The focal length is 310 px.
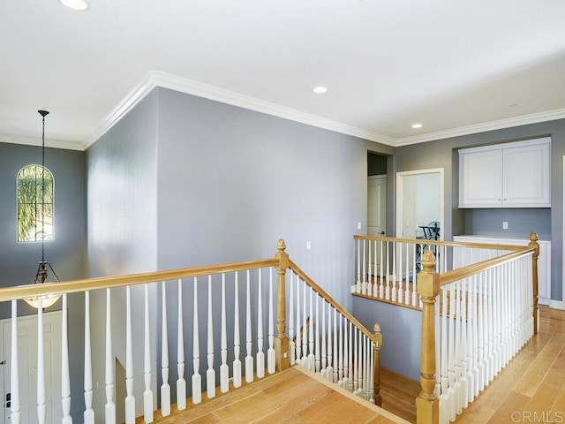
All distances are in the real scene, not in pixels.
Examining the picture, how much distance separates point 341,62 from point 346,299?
3533mm

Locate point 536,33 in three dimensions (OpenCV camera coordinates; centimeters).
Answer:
(193, -136, 238)

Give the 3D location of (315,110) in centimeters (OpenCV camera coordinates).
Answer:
(45, -137, 422)

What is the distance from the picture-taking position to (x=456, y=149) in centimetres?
537

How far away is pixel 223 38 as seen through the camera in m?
2.45

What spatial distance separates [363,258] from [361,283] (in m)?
0.43

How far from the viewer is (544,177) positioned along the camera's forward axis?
180 inches

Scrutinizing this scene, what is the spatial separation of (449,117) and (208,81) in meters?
3.43

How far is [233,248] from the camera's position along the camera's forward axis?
3.60m

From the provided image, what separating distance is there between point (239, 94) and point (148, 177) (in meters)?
1.38

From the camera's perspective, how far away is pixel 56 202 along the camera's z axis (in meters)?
5.85

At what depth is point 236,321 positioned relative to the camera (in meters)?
2.36

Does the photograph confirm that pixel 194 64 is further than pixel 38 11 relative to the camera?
Yes

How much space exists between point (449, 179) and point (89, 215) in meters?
6.47

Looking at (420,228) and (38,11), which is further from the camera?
(420,228)

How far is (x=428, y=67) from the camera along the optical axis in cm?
293

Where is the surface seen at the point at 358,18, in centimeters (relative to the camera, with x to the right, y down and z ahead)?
(54, -136, 220)

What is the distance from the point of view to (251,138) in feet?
12.5

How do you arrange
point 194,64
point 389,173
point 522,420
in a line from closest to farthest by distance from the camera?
1. point 522,420
2. point 194,64
3. point 389,173

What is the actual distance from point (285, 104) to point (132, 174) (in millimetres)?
2034

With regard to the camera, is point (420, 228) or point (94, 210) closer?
point (94, 210)

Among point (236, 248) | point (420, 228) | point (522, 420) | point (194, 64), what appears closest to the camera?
point (522, 420)

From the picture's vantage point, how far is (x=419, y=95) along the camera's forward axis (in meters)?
3.65
